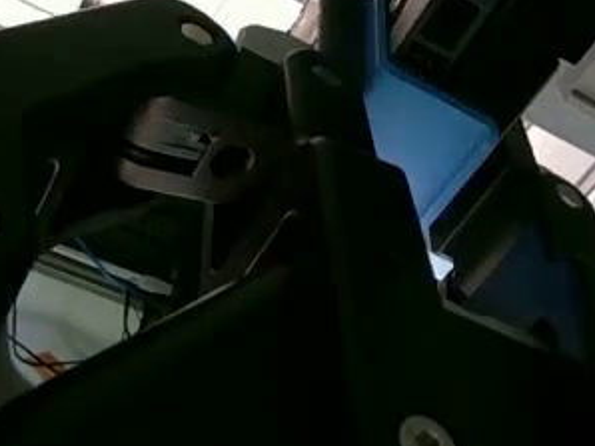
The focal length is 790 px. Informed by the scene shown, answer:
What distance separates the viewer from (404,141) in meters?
0.119

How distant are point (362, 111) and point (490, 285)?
3.2 cm

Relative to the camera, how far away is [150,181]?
107mm

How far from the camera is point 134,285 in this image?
1.159 m

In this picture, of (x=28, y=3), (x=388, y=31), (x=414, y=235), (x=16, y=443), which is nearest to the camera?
(x=16, y=443)

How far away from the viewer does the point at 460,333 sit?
0.273 ft

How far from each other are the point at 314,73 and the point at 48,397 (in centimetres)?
6.1

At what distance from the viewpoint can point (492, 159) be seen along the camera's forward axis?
0.126 meters

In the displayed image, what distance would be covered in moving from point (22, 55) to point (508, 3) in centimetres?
6.3

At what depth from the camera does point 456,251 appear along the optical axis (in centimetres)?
12.8

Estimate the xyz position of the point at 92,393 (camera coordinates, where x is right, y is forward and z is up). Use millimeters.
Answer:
(-16, 66, -13)

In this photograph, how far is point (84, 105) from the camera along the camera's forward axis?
3.59 inches

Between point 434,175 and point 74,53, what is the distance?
57 millimetres

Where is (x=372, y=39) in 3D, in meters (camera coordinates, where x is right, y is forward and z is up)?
(0.012, 0.119, 0.028)

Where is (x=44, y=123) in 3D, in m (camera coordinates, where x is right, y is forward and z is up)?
(-0.027, 0.087, 0.011)

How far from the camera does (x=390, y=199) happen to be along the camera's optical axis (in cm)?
9.0

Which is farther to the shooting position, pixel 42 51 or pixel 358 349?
pixel 42 51

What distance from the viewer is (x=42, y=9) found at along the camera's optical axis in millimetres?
279

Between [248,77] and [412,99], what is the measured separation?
0.024 m

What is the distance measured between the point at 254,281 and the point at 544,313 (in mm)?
39

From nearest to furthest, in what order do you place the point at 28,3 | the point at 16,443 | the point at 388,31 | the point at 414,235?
the point at 16,443 < the point at 414,235 < the point at 388,31 < the point at 28,3

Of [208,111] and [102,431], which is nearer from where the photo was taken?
[102,431]
